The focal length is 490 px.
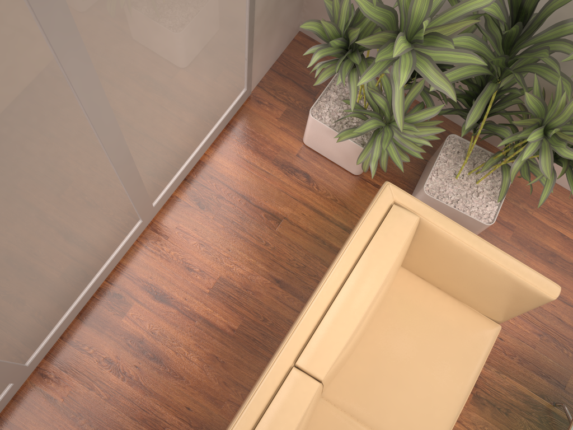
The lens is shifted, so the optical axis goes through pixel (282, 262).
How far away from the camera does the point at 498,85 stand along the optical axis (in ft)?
6.62

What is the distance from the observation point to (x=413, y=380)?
2.27 m

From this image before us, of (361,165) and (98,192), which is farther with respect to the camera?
(361,165)

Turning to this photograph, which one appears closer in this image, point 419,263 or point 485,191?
point 419,263

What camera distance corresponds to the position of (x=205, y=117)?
2.66 meters

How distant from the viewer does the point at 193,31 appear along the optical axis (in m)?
2.03

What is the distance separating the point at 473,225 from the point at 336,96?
1054mm

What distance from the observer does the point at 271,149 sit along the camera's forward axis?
3.01 meters

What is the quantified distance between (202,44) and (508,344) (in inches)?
88.7

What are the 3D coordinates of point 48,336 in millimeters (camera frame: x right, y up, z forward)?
(-1168, -365, 2465)

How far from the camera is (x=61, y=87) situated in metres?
1.51

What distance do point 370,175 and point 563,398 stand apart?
5.46 ft

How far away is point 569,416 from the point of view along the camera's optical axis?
262cm

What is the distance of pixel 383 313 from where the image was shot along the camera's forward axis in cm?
237

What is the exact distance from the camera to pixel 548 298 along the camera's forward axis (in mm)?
2058

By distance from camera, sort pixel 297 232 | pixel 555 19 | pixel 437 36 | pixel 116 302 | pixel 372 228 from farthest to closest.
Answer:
1. pixel 297 232
2. pixel 116 302
3. pixel 555 19
4. pixel 372 228
5. pixel 437 36

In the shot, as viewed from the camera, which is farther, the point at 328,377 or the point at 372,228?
the point at 372,228

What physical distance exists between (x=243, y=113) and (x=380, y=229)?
56.6 inches

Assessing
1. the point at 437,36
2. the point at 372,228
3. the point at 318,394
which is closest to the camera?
the point at 437,36

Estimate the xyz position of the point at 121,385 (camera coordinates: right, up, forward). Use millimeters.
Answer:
(-835, -634, 2557)

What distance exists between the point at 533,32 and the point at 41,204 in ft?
6.60

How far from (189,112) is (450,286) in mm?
1532

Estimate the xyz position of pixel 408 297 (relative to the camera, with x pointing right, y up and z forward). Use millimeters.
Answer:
(611, -168, 2398)
